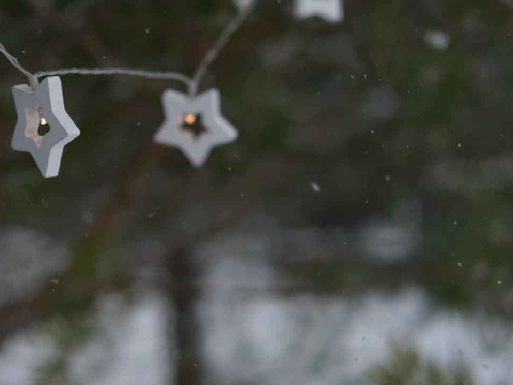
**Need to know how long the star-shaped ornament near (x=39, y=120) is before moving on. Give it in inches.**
1.9 inches

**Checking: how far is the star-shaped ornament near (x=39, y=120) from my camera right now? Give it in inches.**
20.7 inches

